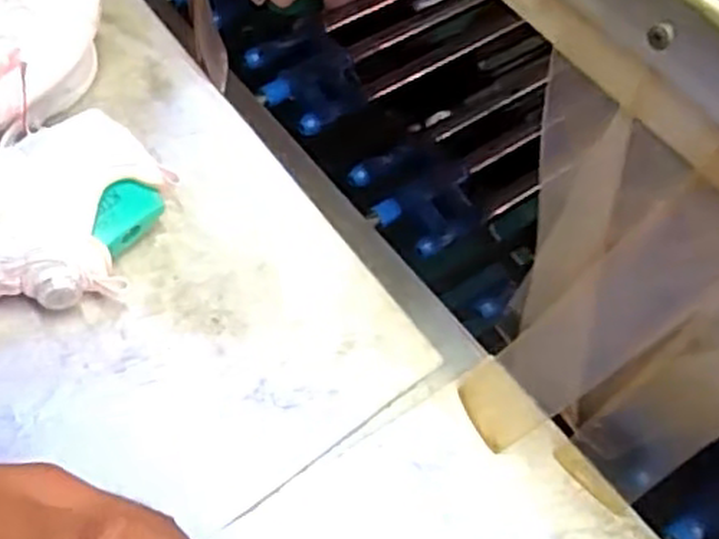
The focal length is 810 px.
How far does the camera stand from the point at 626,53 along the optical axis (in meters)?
0.344

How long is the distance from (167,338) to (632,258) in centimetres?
25.1

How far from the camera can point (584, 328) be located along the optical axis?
0.415 metres

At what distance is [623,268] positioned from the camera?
38.7 cm

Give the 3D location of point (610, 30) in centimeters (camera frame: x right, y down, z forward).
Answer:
(9.8, -9.4, 34.4)

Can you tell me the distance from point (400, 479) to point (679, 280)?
0.175m

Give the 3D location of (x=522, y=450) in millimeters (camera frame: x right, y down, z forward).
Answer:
(90, 102, 465)

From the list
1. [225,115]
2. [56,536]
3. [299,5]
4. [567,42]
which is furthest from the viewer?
[299,5]

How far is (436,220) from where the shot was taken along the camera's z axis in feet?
2.022

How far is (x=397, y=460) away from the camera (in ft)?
1.476

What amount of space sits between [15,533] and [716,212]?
0.953 ft

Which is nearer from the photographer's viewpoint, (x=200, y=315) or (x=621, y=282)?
(x=621, y=282)

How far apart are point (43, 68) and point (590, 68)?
331mm

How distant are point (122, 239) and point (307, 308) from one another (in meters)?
0.117

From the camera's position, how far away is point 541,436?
1.542 ft

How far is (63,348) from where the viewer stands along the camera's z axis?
44.7cm

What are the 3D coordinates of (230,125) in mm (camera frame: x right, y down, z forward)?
(-90, -99, 563)

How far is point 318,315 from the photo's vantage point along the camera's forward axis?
1.594 feet

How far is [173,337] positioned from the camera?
0.465 meters

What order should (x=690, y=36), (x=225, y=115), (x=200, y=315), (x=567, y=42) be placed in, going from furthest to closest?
(x=225, y=115) > (x=200, y=315) > (x=567, y=42) > (x=690, y=36)

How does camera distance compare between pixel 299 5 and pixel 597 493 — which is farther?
pixel 299 5

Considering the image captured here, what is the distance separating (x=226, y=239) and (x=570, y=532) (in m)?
0.261
